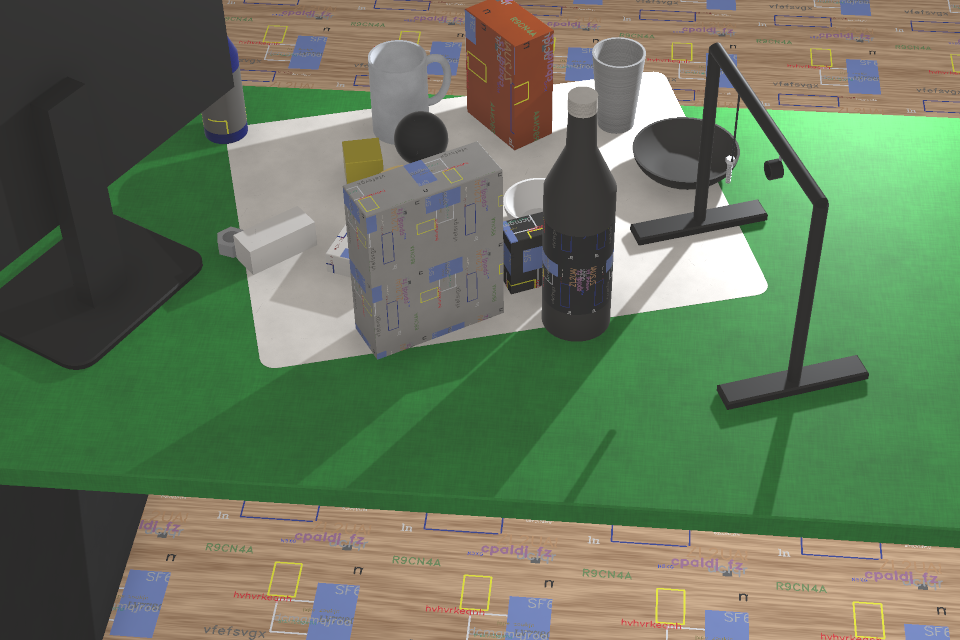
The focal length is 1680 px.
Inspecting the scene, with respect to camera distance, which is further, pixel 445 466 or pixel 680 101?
pixel 680 101

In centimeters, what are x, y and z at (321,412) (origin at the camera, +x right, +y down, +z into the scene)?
(-16.6, 9.7, 176.6)

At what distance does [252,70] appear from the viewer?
3541 mm

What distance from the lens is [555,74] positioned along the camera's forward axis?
351.3 cm

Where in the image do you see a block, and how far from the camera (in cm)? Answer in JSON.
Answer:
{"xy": [362, 159], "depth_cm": 200.6}

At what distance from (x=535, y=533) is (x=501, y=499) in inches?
37.62

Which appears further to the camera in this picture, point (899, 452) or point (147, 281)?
point (147, 281)

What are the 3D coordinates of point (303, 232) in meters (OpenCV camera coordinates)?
(-0.203, -0.101, 1.936)

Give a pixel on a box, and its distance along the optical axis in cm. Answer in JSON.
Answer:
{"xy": [509, 71], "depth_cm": 201.5}

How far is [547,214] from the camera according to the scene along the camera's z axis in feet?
5.712

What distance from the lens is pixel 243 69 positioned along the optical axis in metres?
3.544

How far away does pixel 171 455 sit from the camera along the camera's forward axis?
1.725m

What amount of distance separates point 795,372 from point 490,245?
1.140ft

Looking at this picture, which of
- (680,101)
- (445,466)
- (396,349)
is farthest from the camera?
(680,101)

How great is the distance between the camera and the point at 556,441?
5.677ft

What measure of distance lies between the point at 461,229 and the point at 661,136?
0.421m

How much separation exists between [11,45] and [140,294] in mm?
349

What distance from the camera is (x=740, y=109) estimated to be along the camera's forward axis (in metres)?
2.142

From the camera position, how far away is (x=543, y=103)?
6.786ft
